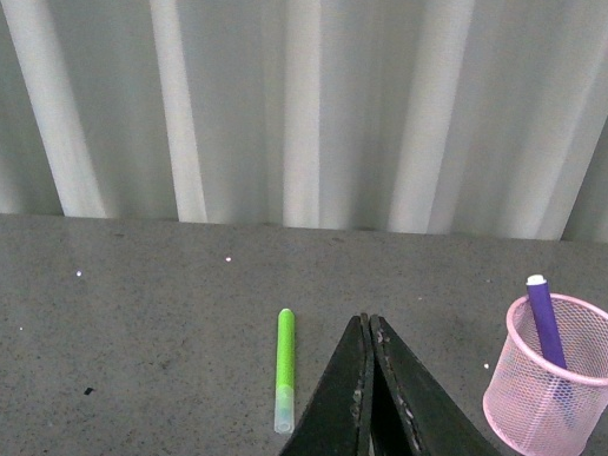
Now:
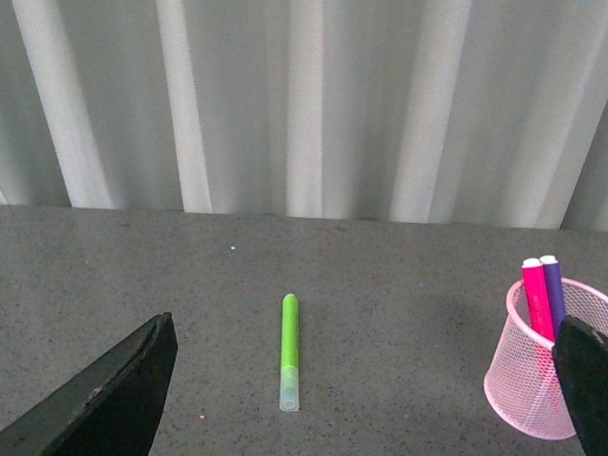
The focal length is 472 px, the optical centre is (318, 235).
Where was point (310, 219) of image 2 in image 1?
[307, 230]
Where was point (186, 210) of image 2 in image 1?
[181, 219]
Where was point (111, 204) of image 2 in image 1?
[104, 213]
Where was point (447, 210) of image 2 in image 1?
[446, 220]
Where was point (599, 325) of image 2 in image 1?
[602, 346]
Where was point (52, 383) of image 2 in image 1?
[39, 403]
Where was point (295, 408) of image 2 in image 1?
[290, 430]
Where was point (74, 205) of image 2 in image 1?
[67, 214]
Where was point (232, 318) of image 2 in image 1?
[226, 334]
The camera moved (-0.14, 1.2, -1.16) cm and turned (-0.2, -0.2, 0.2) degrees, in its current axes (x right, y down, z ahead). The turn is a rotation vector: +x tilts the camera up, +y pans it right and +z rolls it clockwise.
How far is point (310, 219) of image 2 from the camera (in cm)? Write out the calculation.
Same point in image 1: (307, 230)
Lens distortion: small
With the camera's turn undone = (307, 230) rotated by (0.2, 0.2, -0.2) degrees = (309, 228)
Shift in y = 228 − 219 = 9 px, too small to triangulate
Estimated depth ≈ 65.7 cm
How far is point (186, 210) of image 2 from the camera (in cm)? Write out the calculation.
Same point in image 1: (181, 219)
Lens distortion: small
With the camera's turn undone = (181, 219) rotated by (0.2, 0.2, -0.2) degrees = (183, 218)
Shift in y = 218 − 210 = 8 px, too small to triangulate
Estimated depth ≈ 66.3 cm
